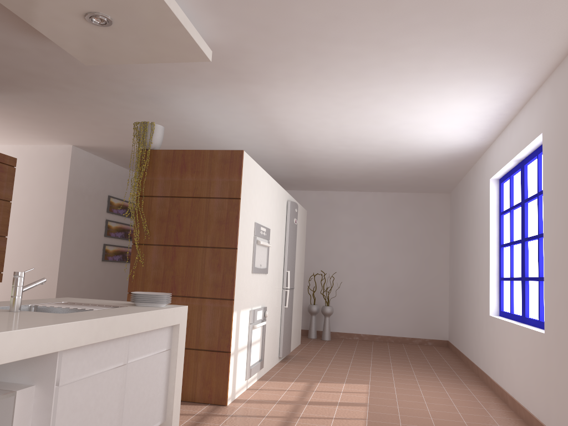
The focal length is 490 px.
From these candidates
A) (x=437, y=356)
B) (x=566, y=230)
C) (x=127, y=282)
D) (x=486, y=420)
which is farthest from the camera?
(x=127, y=282)

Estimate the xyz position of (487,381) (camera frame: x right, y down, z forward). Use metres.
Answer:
(2.08, 1.73, 5.04)

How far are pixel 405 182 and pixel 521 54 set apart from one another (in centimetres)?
435

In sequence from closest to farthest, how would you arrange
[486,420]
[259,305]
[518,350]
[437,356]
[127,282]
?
[486,420] < [518,350] < [259,305] < [437,356] < [127,282]

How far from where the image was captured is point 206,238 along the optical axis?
3.95 metres

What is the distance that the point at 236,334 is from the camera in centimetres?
393

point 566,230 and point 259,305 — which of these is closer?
point 566,230

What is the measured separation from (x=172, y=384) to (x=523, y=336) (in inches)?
108

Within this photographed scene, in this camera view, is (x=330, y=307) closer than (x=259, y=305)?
No

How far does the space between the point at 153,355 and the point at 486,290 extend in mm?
3893

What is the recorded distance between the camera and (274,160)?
21.3 feet

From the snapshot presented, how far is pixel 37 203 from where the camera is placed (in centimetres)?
623

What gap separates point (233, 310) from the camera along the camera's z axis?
152 inches

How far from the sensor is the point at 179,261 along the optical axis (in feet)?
13.0

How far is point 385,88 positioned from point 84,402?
2992 millimetres

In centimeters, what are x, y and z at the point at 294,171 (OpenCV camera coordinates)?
(15, -60, 713)

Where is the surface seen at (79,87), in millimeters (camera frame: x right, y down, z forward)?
(-1739, -1066, 4173)

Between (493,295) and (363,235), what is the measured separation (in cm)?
343

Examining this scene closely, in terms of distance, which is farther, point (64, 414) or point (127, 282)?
point (127, 282)

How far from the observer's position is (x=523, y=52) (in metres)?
3.13

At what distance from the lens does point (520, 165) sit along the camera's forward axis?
4477 mm

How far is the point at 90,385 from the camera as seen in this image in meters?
2.06

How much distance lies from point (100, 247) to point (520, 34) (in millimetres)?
5874
